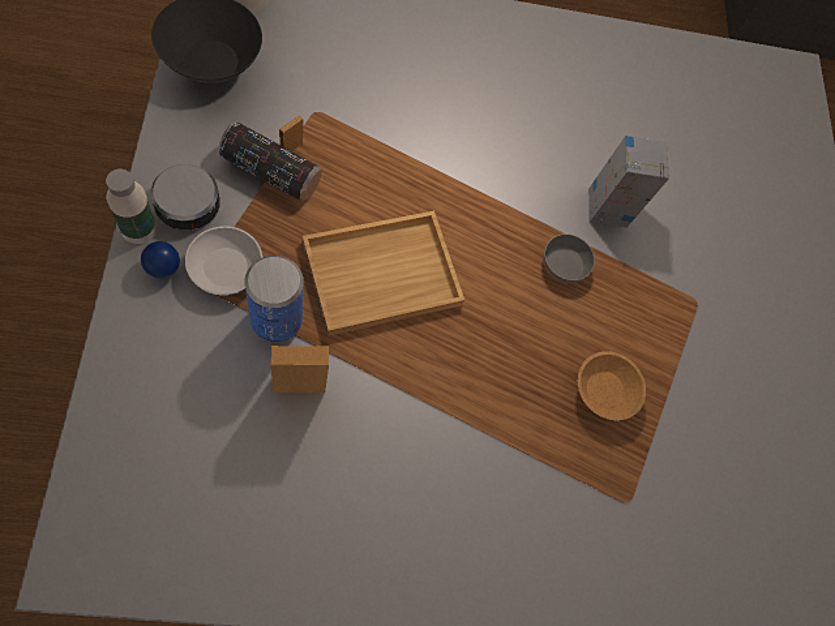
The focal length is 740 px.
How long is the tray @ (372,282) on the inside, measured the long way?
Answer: Approximately 17.4 cm.
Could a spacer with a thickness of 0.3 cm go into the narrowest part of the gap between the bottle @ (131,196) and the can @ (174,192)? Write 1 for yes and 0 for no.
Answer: 1
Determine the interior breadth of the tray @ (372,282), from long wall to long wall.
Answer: Approximately 12.6 cm.
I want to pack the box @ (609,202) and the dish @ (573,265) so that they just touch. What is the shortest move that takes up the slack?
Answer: Approximately 5.1 cm.
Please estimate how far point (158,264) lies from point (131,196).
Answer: Approximately 8.8 cm.
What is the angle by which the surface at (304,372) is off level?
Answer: Approximately 90°.
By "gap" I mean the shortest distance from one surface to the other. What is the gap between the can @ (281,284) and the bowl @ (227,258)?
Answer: Approximately 1.6 cm.
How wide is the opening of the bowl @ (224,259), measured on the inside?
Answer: Approximately 9.2 cm.
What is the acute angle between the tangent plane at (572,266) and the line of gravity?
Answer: Approximately 90°.
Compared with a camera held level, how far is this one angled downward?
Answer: Approximately 66°.
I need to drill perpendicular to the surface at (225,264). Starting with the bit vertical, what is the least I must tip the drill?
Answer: Approximately 0°.
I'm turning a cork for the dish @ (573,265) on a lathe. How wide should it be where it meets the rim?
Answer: Approximately 6.9 cm.
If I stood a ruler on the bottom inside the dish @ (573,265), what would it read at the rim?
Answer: Approximately 2.3 cm.
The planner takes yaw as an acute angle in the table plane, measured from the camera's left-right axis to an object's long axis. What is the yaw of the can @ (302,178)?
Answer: Approximately 28°.
